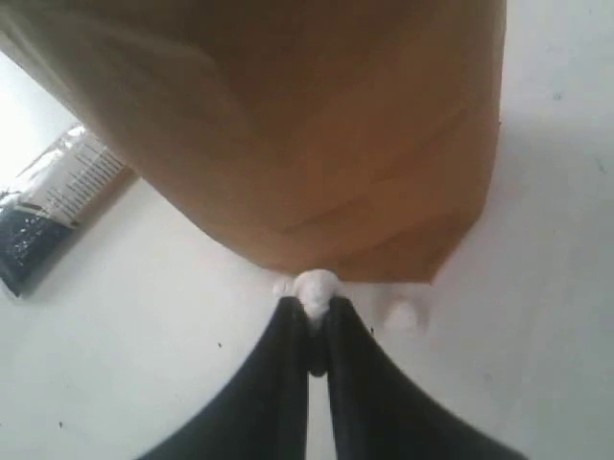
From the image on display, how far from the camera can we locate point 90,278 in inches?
15.07

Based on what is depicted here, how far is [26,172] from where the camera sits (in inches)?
16.87

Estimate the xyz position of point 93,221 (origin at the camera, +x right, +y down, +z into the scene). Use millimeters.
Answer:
(-183, 10, 411)

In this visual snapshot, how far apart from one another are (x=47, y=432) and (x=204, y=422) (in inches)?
12.79

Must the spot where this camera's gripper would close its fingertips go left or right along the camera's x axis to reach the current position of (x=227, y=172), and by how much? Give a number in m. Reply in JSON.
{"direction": "left", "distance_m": 0.033}

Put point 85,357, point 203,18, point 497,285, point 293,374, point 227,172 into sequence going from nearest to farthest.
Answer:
point 293,374 < point 203,18 < point 227,172 < point 497,285 < point 85,357

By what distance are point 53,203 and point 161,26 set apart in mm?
326

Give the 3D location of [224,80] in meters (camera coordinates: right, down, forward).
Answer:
(-0.025, -0.039, 0.144)

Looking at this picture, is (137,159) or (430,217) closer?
(137,159)

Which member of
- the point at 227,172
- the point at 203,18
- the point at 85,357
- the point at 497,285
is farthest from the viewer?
the point at 85,357

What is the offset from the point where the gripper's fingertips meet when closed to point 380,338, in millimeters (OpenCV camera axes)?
(46, 49, 185)

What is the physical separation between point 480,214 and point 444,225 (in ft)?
0.15

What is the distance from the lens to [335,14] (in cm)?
13.5

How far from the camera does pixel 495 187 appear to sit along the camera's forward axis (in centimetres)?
34.2

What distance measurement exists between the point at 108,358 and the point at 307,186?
0.23 metres

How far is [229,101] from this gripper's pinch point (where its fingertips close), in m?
0.08

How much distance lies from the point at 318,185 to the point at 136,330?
21.9cm

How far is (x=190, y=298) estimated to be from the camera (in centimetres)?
35.2

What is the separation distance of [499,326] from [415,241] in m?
0.07

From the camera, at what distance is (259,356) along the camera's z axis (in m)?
0.09

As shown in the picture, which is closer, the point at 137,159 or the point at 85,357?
the point at 137,159

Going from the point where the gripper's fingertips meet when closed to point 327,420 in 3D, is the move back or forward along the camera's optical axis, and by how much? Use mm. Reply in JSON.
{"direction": "back", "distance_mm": 28}

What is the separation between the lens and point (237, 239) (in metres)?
0.25

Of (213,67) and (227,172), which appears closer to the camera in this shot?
(213,67)

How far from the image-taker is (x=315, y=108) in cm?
16.1

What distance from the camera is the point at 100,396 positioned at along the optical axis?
329 millimetres

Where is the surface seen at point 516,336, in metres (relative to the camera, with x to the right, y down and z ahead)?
(0.127, 0.077, 0.288)
